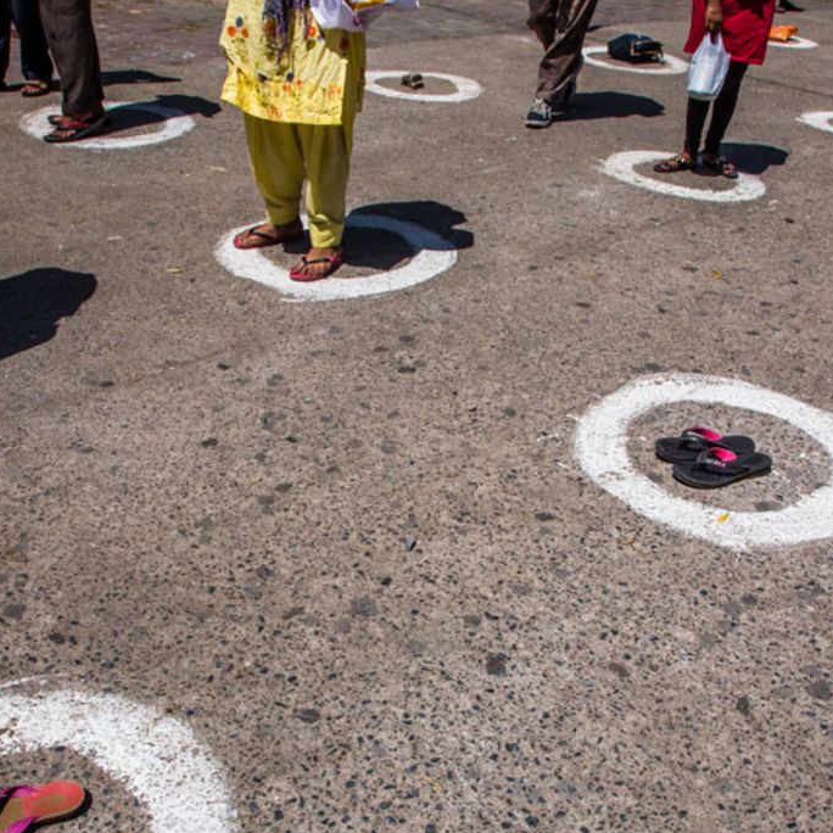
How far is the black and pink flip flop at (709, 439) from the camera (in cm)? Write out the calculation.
Edge pixels: (655, 454), (752, 439)
Physical size: about 35.4 cm
Size in the image = sqrt((752 - 655)^2 + (454 - 439)^2) = 98 px
Focal length: about 990 px
Distance from the camera = focal length * physical size / size in the image = 990 * 35.4 / 98 = 357.6 cm
